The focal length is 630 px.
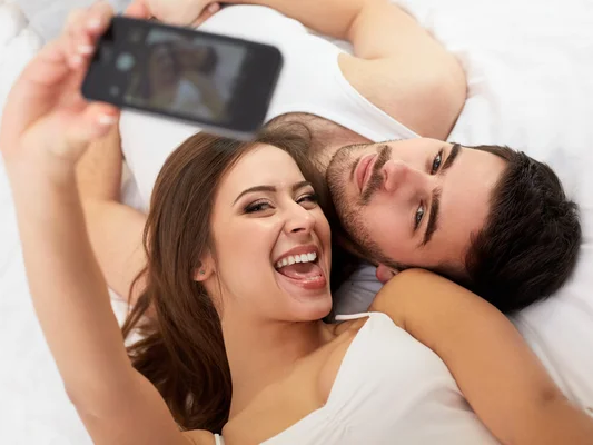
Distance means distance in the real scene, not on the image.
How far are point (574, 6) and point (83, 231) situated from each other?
1.08 m

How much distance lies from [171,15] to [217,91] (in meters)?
0.83

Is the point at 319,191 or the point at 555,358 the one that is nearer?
the point at 555,358

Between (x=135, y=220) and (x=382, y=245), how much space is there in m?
0.47

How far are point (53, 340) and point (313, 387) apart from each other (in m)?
0.39

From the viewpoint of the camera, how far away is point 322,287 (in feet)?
2.99

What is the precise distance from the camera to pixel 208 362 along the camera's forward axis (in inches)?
41.0

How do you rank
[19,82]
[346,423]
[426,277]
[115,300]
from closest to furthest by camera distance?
1. [19,82]
2. [346,423]
3. [426,277]
4. [115,300]

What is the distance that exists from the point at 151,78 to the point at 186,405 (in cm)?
65

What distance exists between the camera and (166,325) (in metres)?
1.03

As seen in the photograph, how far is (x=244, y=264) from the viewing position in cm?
89

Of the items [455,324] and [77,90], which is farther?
[455,324]

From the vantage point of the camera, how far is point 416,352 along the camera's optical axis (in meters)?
0.84

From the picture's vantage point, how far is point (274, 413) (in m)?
0.88

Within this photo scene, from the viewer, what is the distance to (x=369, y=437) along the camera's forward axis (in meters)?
0.79

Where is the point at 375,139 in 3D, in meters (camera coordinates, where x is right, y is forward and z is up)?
(0.14, 1.14, 0.15)

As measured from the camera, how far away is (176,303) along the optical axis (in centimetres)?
100

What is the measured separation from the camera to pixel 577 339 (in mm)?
891

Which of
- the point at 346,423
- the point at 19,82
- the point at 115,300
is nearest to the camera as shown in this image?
the point at 19,82

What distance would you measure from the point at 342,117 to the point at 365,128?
47mm

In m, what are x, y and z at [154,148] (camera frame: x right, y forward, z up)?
(-0.27, 1.18, 0.14)

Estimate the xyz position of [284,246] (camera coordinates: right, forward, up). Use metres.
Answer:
(-0.02, 0.89, -0.03)

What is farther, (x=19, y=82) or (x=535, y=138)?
(x=535, y=138)
